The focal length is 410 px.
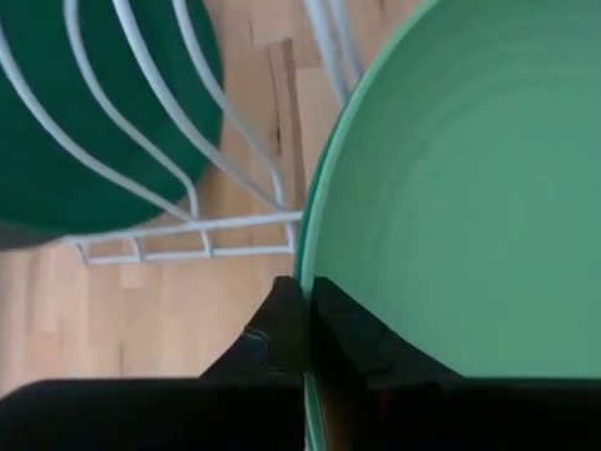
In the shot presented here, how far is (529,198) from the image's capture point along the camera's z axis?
5.84 inches

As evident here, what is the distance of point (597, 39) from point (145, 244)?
308mm

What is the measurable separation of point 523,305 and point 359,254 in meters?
0.065

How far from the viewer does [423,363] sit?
2.53 inches

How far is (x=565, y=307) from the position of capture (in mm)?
147

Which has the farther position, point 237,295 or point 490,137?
point 237,295

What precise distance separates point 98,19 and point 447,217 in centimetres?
26.5

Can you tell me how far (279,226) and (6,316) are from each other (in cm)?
29.7

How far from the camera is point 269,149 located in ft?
0.998

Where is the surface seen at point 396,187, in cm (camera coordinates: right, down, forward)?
(3.0, -1.2, 13.3)

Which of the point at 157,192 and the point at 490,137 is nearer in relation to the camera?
the point at 490,137

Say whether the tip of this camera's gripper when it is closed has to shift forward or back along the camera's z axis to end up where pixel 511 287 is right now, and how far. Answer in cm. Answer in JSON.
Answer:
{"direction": "forward", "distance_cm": 3.5}

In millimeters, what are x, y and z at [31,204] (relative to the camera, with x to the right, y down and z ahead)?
(-142, -11, 203)

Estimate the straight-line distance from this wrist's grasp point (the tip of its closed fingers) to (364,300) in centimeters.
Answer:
2.2

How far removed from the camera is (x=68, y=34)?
0.811ft

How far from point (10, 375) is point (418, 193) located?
41.0 cm

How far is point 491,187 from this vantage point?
5.72 inches

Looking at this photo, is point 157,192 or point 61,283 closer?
point 157,192

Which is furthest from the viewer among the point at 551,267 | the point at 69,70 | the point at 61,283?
the point at 61,283

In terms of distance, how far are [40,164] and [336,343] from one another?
21.6 centimetres

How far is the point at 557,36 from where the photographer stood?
0.474 feet

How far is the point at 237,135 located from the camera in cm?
31.8

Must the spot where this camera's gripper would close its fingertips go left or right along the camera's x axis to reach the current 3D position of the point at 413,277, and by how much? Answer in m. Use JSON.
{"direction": "right", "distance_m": 0.034}

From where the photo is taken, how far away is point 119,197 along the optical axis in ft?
0.823

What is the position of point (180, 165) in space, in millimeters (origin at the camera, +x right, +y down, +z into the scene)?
(-92, -46, 305)

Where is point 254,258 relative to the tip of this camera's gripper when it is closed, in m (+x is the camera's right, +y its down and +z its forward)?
(-0.036, 0.004, 0.185)

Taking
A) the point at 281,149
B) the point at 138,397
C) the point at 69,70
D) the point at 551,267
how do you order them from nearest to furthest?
the point at 138,397
the point at 551,267
the point at 69,70
the point at 281,149
